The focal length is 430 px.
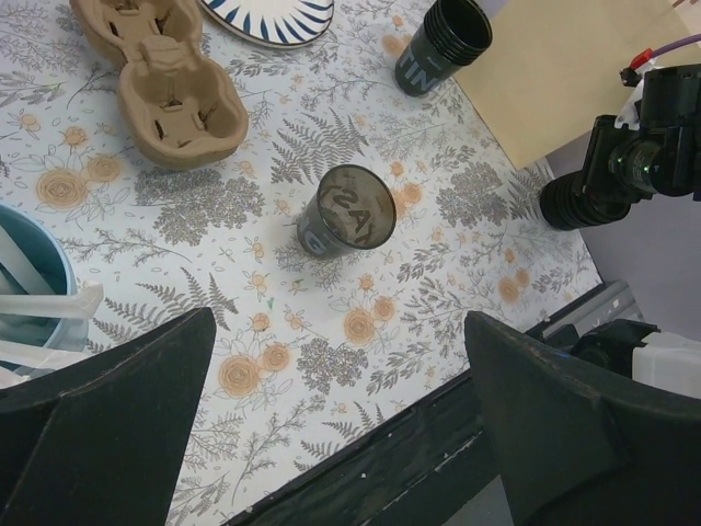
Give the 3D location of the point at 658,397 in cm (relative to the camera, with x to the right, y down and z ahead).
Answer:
(5.6, 2.3, 7.5)

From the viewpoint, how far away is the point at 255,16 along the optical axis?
0.531 meters

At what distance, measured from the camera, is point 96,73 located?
431mm

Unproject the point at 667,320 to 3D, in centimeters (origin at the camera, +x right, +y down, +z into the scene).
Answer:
(56.8, 9.3, 74.0)

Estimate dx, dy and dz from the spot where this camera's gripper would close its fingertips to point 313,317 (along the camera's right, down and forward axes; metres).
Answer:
(-0.030, 0.037, 0.324)

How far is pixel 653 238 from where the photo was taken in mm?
712

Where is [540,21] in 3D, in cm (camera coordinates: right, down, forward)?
(26.5, -32.7, 56.6)

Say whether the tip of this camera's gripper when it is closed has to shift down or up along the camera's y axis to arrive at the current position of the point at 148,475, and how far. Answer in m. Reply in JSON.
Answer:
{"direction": "down", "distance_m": 0.031}

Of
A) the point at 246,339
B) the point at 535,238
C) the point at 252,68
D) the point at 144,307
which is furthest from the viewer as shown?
the point at 535,238

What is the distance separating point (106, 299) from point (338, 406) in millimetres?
252

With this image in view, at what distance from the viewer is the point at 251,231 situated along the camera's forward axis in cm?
46.5

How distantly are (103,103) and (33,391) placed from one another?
438 mm

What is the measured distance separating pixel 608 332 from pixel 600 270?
342 mm

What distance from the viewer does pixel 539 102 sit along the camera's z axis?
0.623 m

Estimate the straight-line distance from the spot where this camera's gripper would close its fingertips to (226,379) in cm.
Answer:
30.0

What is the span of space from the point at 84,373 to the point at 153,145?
1.091 feet

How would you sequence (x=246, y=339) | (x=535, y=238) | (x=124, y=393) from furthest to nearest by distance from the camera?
(x=535, y=238) > (x=246, y=339) > (x=124, y=393)

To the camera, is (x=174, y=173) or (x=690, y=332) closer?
(x=174, y=173)

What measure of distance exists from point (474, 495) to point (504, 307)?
25.1 cm

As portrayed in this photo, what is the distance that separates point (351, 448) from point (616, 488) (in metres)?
0.420

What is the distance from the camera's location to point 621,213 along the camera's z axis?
2.067 feet

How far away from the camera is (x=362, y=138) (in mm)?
571

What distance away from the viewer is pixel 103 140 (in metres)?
0.417

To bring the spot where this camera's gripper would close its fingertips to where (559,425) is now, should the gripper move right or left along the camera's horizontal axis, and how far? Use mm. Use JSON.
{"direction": "right", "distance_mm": 44}

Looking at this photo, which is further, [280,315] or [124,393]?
[280,315]

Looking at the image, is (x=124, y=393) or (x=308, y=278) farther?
(x=308, y=278)

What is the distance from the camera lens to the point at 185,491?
1.225 ft
